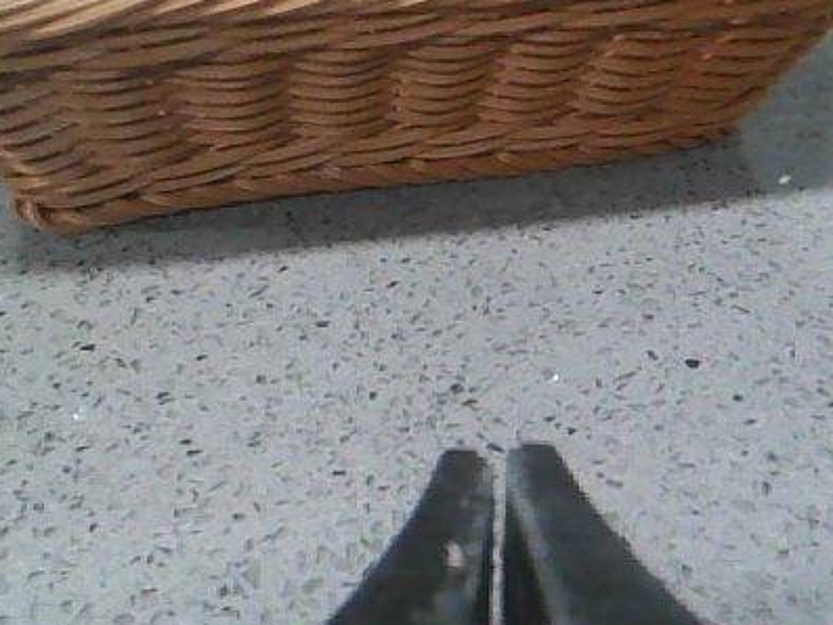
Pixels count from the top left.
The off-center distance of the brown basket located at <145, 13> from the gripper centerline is 5.6 cm to the left.
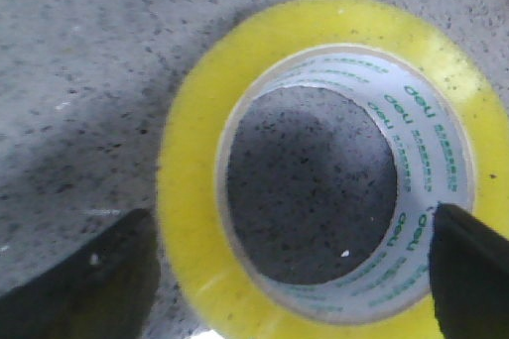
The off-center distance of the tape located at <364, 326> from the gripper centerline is 2.1 cm to the right.
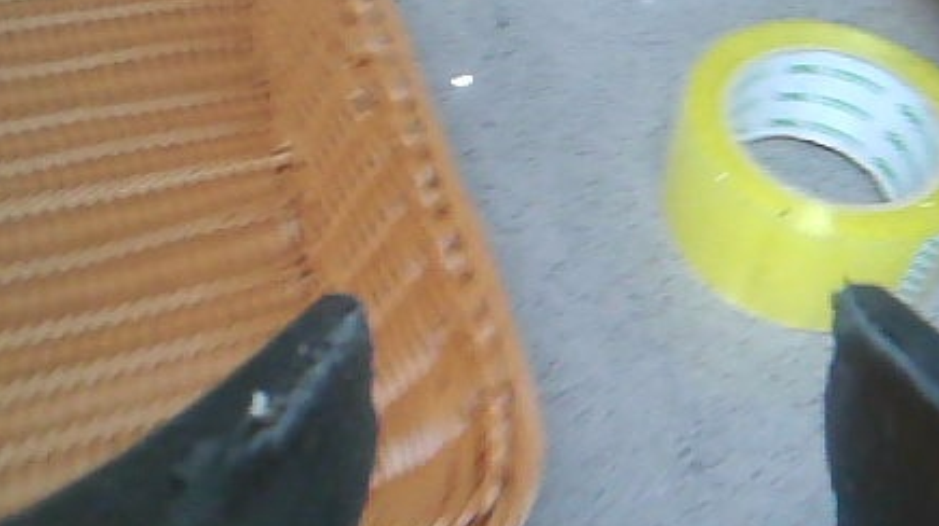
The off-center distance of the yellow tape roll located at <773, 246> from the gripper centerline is 6.1 cm to the right.
